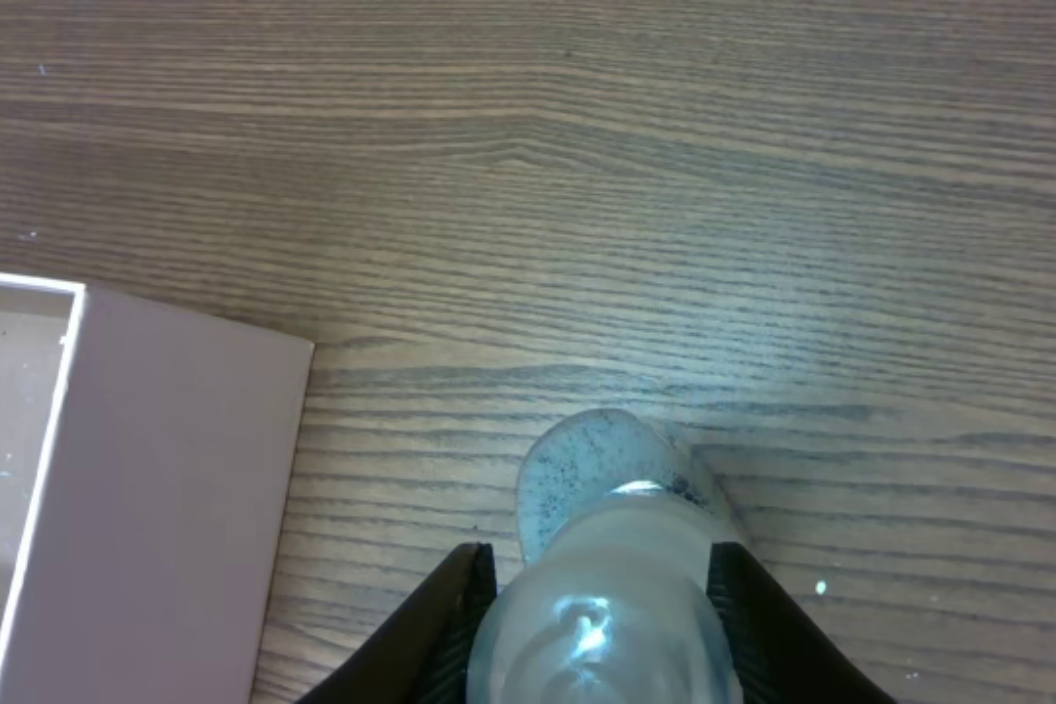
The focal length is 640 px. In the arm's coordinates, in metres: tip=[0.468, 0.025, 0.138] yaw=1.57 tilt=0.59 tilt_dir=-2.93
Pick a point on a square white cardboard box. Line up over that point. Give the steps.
Square white cardboard box: at (141, 394)
Spot straight below the gripper: (593, 582)
Gap right in the picture ≈ -0.148 m
Gap up in the picture ≈ 0.034 m
Picture right, in the arm's axes = (cos(yaw), sin(yaw)) = (cos(1.57), sin(1.57)) = (0.001, 1.000)
Picture up, in the arm's axes = (-sin(yaw), cos(yaw)) = (-1.000, 0.001)
Move = gap right * picture right + gap up * picture up = -0.148 * (0.001, 1.000) + 0.034 * (-1.000, 0.001) = (-0.034, -0.148) m
New position = tip + move = (0.468, 0.025) + (-0.034, -0.148) = (0.434, -0.123) m
Distance to move = sqrt((-0.034)^2 + (-0.148)^2) = 0.152 m
Already lined up (within 0.02 m)? 0.152 >= 0.02, so no
